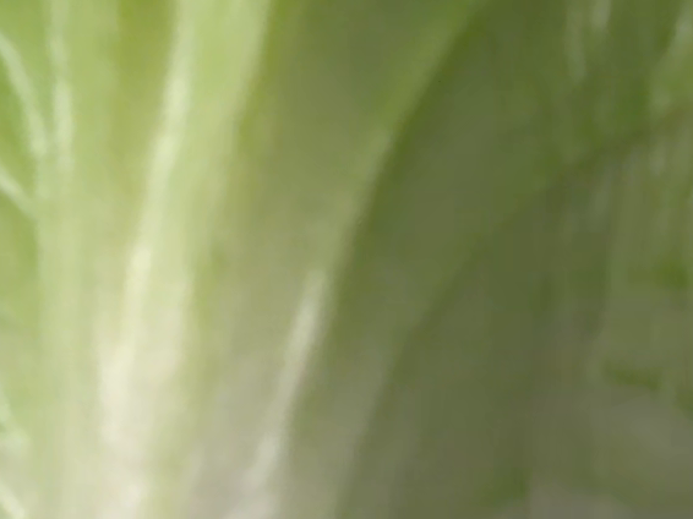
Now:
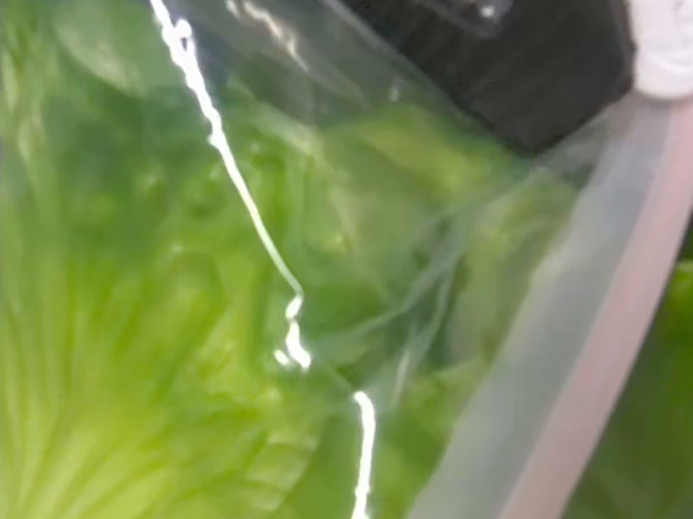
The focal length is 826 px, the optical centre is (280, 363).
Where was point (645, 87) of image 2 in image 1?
moved
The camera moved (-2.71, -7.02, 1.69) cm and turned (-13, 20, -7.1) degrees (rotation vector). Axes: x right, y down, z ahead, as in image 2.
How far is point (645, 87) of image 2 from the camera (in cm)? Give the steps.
In image 1: it moved, so can't triangulate
Depth by eye ≈ 9.4 cm
